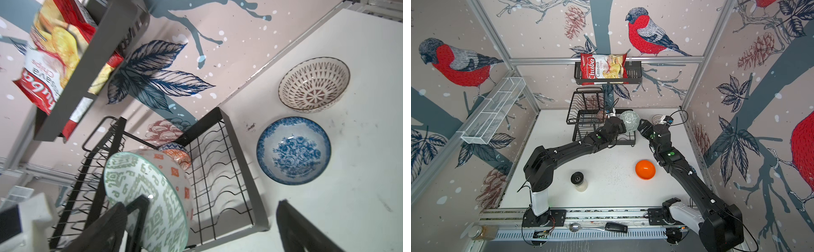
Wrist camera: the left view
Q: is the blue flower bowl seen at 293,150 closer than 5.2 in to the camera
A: no
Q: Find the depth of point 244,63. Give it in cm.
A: 49.3 cm
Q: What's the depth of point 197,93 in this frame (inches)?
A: 21.5 in
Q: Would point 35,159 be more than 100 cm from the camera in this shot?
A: no
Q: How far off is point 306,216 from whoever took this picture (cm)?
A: 25.9 cm
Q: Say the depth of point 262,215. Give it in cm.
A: 25.3 cm
